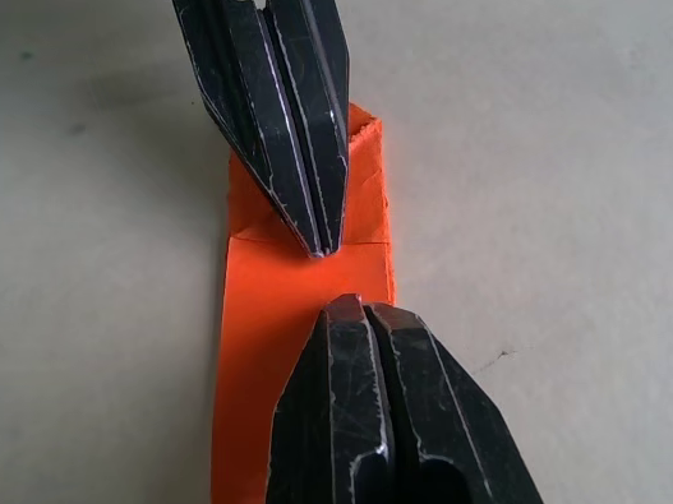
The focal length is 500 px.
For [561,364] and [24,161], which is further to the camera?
[24,161]

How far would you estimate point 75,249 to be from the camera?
116 millimetres

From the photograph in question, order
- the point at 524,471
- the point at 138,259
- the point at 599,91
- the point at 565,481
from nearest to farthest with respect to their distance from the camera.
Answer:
1. the point at 524,471
2. the point at 565,481
3. the point at 138,259
4. the point at 599,91

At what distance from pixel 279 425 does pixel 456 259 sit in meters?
0.062

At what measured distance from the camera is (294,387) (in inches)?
2.77

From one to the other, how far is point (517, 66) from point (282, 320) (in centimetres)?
9.6

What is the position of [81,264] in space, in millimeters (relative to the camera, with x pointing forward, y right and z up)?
(114, -59, -3)

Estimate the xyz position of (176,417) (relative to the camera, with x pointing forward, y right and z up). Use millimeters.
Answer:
(98, -32, -33)

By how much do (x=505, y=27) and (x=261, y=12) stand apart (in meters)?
0.085

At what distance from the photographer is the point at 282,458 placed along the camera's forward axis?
61mm

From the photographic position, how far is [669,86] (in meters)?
0.135

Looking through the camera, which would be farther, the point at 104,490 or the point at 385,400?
the point at 104,490

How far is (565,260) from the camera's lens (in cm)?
11.3

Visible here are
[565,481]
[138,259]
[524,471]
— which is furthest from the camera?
[138,259]

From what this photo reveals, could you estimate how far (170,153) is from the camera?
128 mm

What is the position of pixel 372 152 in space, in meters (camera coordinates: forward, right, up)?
(0.124, 0.009, 0.025)

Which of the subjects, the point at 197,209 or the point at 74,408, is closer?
the point at 74,408

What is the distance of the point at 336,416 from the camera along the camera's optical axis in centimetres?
6.1

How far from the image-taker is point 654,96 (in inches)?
5.27

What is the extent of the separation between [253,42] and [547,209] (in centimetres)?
7.6

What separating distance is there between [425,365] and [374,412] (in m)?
0.013

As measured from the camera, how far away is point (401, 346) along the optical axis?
0.076 meters
